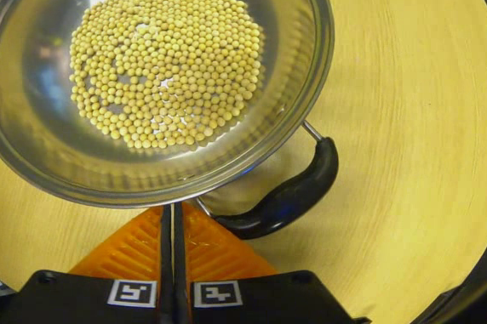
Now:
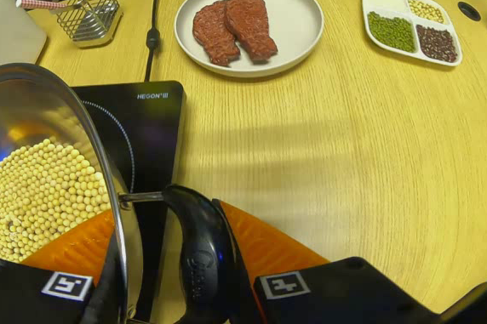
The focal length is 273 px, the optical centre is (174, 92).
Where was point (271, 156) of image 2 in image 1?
out of view
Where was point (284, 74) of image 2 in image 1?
out of view
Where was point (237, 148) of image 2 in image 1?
out of view
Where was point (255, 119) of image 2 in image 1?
out of view
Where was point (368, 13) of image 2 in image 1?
out of view
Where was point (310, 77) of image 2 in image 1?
out of view
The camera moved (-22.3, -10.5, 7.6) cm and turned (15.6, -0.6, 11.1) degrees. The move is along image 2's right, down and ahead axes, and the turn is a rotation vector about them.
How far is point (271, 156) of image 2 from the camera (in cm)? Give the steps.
Match in image 1: out of view, so can't triangulate
Depth ≈ 26.1 cm
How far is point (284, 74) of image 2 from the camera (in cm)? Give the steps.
Match in image 1: out of view, so can't triangulate
Depth ≈ 31.3 cm
